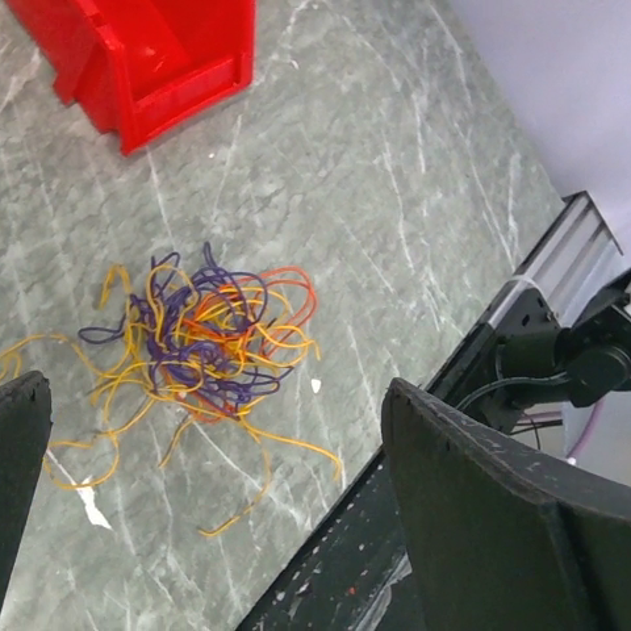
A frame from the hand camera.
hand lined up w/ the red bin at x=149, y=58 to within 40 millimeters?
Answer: no
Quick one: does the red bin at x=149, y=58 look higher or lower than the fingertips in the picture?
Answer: higher
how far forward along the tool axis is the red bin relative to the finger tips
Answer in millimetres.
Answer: 309 millimeters
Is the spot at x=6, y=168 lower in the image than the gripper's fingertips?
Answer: no
